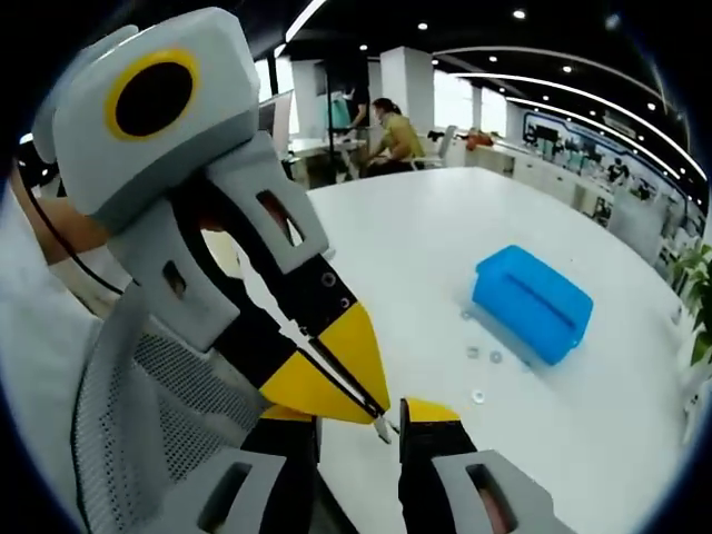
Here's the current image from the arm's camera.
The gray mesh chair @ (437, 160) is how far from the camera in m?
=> 1.888 meters
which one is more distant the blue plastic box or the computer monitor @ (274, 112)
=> The computer monitor
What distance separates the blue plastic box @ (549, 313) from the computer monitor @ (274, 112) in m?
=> 0.926 meters
